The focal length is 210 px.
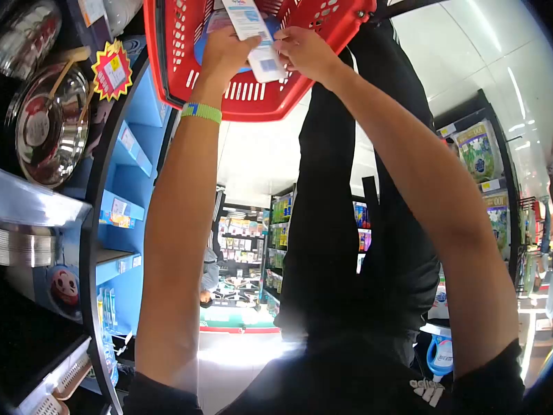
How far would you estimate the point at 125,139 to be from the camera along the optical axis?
46.4cm

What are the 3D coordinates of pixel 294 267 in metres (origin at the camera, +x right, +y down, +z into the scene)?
(0.037, 0.120, 0.409)

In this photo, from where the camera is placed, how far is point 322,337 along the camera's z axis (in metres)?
0.377

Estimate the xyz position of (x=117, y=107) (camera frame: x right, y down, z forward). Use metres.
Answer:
(-0.339, -0.214, 0.323)

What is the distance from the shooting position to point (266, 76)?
29.4 centimetres

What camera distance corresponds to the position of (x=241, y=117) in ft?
1.571

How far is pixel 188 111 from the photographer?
22.0cm

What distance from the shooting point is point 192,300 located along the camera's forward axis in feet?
0.674

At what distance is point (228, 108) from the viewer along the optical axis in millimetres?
482

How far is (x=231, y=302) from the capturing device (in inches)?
156.95

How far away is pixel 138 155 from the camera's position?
0.610 meters

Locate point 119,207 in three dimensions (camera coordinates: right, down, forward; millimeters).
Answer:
(-450, 2, 490)
